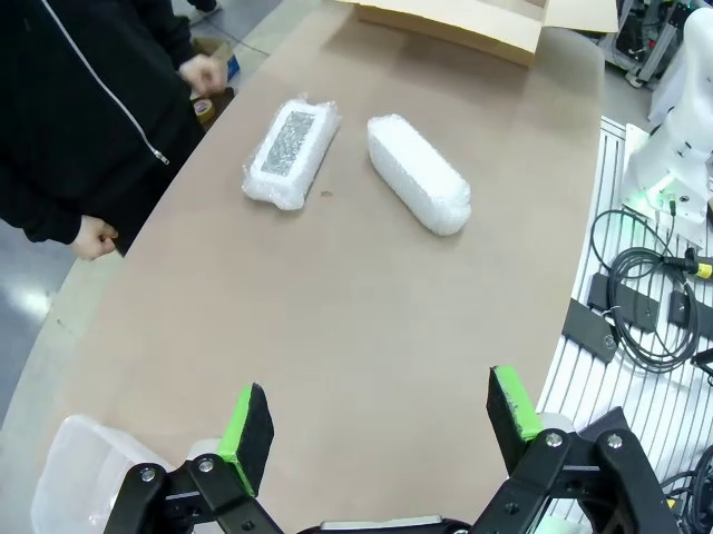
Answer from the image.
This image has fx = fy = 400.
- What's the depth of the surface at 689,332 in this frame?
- roughly 54.5cm
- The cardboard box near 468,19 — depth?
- roughly 49.8cm
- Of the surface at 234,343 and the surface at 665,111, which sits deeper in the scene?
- the surface at 665,111
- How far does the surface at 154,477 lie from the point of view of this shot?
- roughly 8.9cm
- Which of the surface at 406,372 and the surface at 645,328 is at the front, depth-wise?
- the surface at 406,372
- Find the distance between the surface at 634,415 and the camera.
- roughly 53.7cm
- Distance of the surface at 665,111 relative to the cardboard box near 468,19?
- roughly 180.3cm
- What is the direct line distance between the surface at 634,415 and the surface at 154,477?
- roughly 71.8cm
